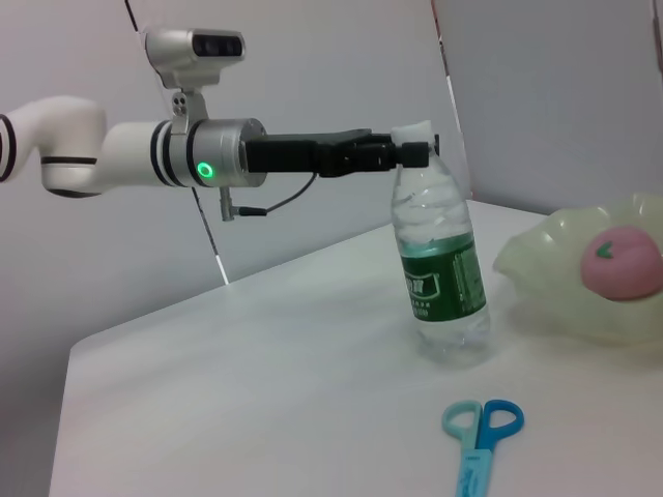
**Estimate depth: the bottle at column 440, row 271. I need it in centimeters.**
47.7

**Estimate depth: the surface at column 623, row 144. I need it in centimeters.**
64.6

**Estimate depth: the surface at column 147, row 82. I need it in centimeters.**
80.8

**Estimate depth: the surface at column 418, row 231. I need it in centimeters.**
47.8

**Estimate depth: the surface at column 642, row 256. I need it in centimeters.**
51.6

**Estimate depth: the surface at column 327, row 309. I need it in centimeters.**
70.0

**The surface at column 5, row 398 and the surface at column 403, row 399: which is further from the camera?**
surface at column 5, row 398

